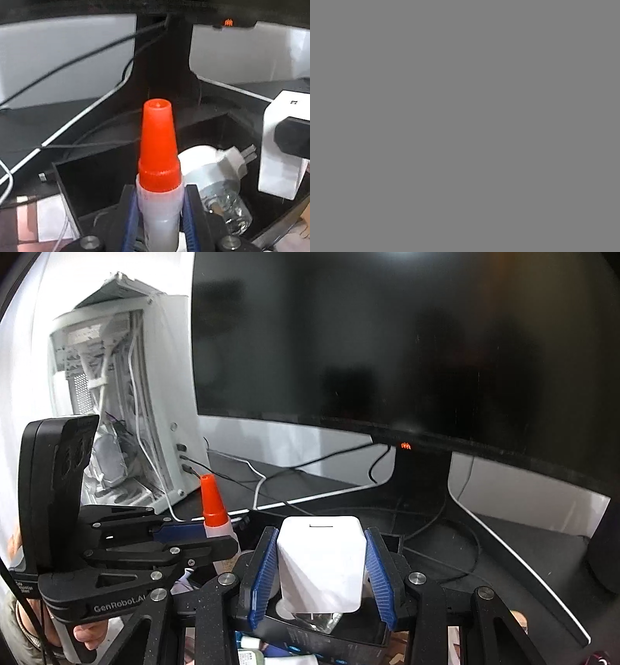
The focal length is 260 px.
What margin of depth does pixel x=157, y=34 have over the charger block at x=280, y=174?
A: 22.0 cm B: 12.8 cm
A
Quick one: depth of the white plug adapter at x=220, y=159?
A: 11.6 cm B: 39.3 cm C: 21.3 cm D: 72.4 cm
C
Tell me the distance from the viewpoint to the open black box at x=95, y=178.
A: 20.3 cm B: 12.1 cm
A
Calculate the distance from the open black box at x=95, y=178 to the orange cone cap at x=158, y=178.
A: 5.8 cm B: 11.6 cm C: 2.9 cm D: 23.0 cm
B
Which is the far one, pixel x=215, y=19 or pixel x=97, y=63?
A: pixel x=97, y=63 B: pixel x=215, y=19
A
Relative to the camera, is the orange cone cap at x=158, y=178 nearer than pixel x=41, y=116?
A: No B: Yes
B
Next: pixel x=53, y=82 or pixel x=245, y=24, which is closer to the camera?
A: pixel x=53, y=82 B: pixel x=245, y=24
B
